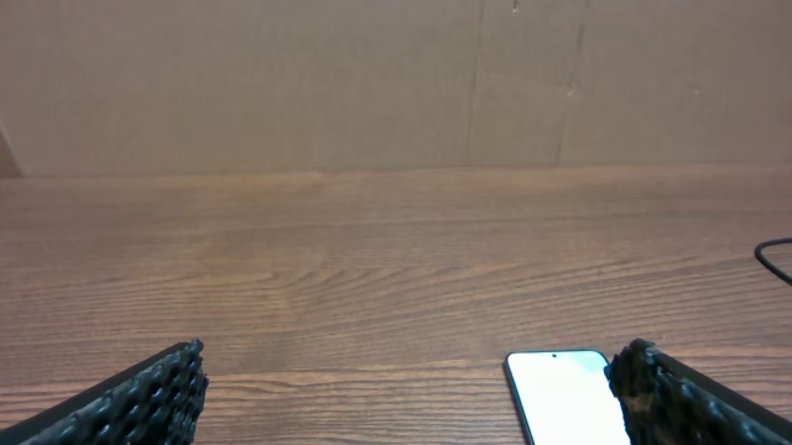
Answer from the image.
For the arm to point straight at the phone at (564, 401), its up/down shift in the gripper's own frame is 15.3 cm down.
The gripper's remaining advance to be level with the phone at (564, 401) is 11.7 cm.
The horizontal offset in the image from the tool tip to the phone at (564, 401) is 11.3 cm to the right.
